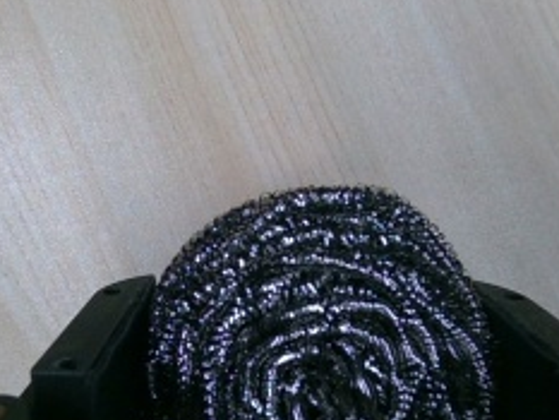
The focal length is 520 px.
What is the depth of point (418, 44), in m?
0.115
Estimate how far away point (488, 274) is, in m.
0.113
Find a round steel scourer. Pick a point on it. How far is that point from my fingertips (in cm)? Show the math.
Where the fingertips would meet: pixel (294, 303), depth ≈ 11.2 cm
Round steel scourer: pixel (320, 375), depth ≈ 7.3 cm
Ahead = object depth - fingertip depth = 7.3 - 11.2 = -3.9 cm
Right of the fingertips ≈ 0.1 cm
Down from the fingertips ≈ 0.8 cm
Straight-line distance = √(ahead² + right² + down²) = √((-3.9)² + 0.1² + 0.8²) = 4.0 cm
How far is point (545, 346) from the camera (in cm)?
7.2
